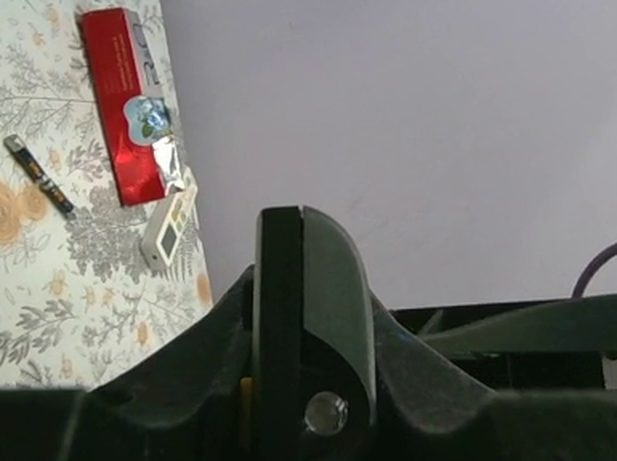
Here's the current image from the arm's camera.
Query: Tell me if the red pack at pixel (124, 104) is farther away than the thin dark stick at pixel (40, 173). Reply YES or NO.
Result: YES
Query: pixel (47, 436) further from lens than pixel (149, 328)
Reply YES or NO.
Result: NO
Query: Checking: how far is pixel (273, 426) from my camera right now? Tell me briefly.
Result: Somewhere near 3.2 inches.
